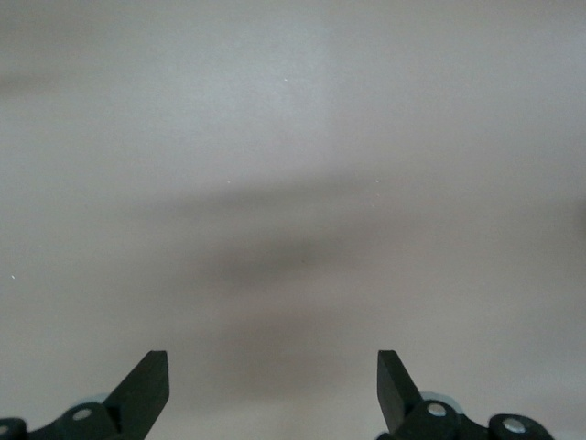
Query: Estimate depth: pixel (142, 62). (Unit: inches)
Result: 16.2 in
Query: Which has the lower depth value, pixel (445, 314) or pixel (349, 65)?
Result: pixel (349, 65)
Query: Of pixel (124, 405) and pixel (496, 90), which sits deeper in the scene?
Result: pixel (496, 90)
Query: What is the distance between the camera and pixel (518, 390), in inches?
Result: 23.3 in
